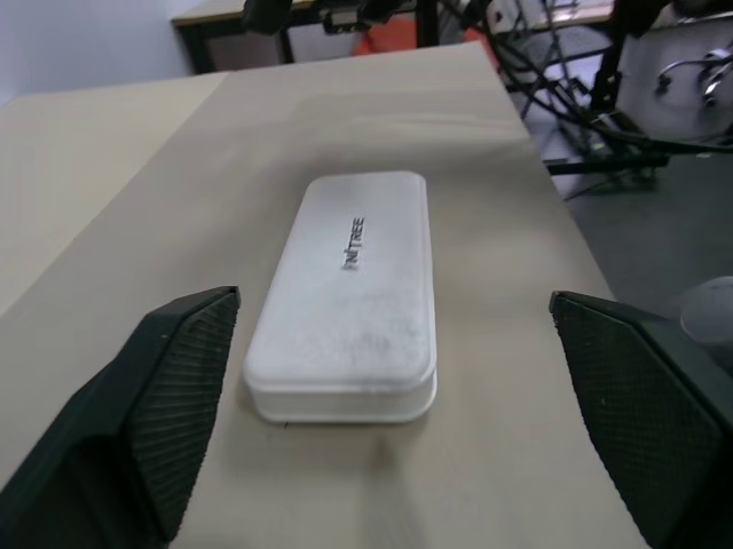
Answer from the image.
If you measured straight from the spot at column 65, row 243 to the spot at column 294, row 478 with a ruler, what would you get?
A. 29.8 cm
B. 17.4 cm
A
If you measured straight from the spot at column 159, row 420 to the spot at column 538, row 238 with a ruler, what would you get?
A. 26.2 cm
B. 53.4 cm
A
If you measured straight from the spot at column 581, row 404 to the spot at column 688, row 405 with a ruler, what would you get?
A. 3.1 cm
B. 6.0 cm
A
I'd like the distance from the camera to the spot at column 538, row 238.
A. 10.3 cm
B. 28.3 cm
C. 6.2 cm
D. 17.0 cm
B
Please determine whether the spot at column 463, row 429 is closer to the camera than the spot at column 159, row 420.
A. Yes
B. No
B
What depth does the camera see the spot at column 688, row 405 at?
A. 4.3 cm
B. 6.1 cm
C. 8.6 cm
B
